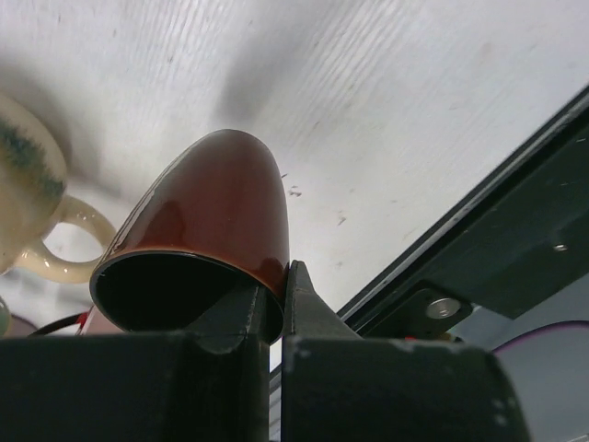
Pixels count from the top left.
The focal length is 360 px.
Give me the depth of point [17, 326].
Approximately 33.5 cm.

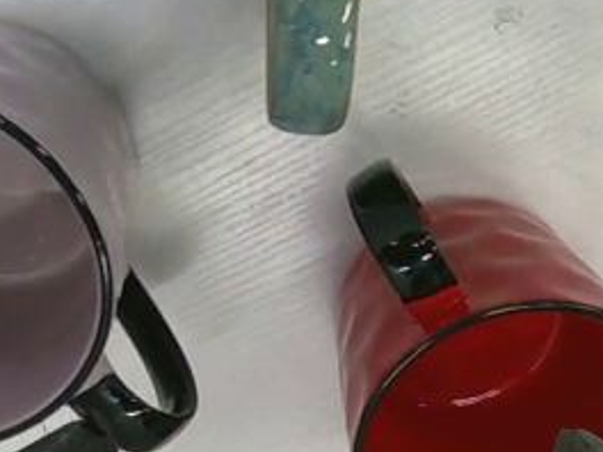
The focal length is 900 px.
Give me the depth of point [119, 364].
Approximately 30.5 cm.

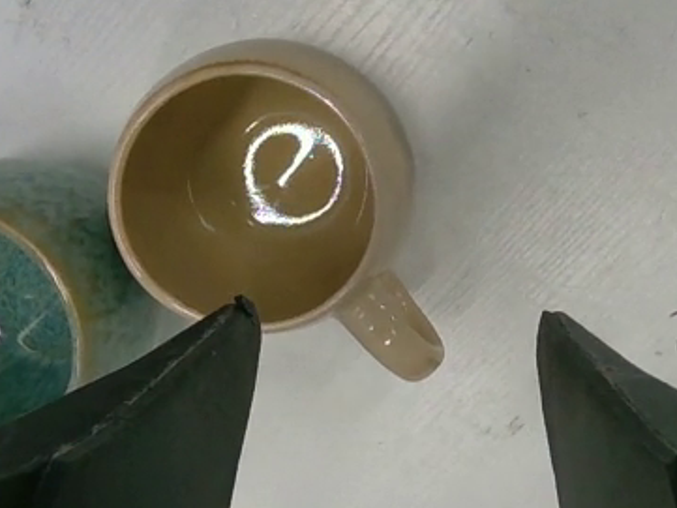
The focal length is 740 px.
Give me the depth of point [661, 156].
Approximately 29.5 cm.

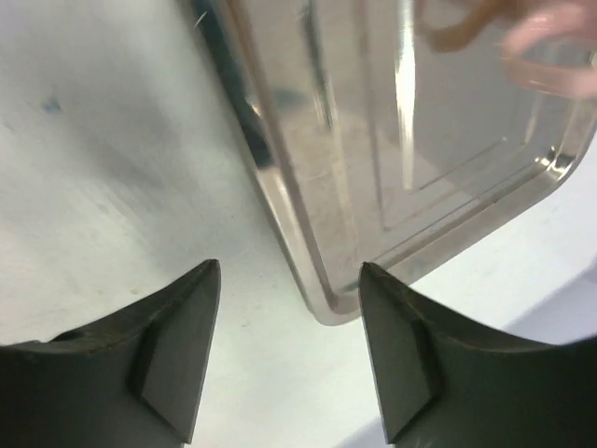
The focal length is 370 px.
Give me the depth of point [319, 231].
Approximately 21.3 cm.

